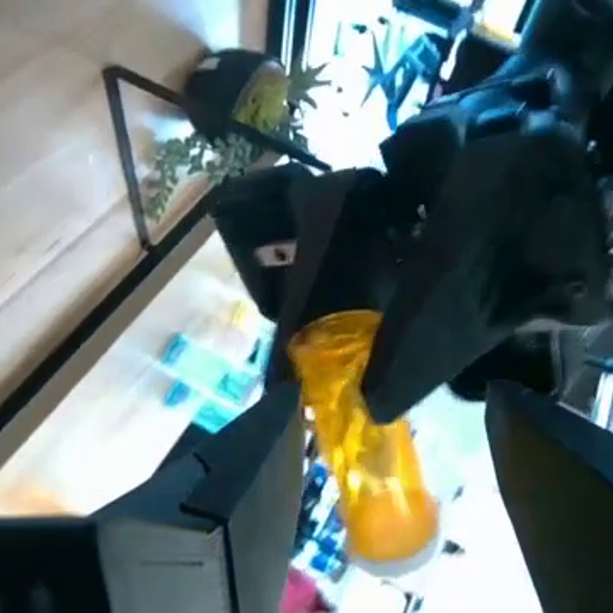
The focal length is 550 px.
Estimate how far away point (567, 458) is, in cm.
7.6
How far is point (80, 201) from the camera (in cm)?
43.1
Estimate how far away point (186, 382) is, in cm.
38.9
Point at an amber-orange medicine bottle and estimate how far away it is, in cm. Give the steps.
Pixel: (370, 453)
Edge pixels: (323, 456), (410, 430)
Apparent size = √((410 - 323)² + (456 - 430)²) = 91 px
Physical size ≈ 2.2 cm
Distance = focal length × physical size / apparent size = 550 × 2.2 / 91 = 13.3 cm
